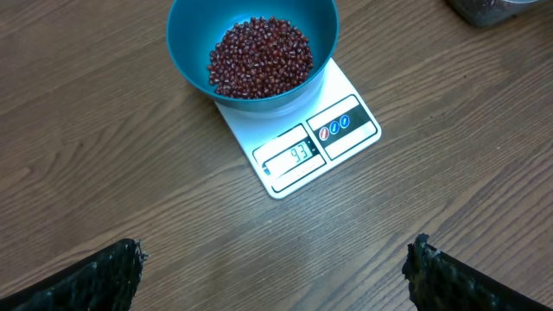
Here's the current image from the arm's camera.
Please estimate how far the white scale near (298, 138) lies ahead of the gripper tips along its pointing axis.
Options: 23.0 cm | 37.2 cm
23.0 cm
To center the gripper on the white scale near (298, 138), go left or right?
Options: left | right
right
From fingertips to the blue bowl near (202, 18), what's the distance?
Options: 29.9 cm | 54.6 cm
29.9 cm
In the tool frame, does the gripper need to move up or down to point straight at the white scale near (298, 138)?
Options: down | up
down
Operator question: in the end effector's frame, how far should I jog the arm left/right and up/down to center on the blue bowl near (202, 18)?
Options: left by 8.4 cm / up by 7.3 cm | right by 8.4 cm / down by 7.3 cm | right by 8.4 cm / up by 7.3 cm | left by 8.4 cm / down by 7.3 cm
left by 8.4 cm / up by 7.3 cm
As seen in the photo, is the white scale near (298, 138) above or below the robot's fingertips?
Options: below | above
above
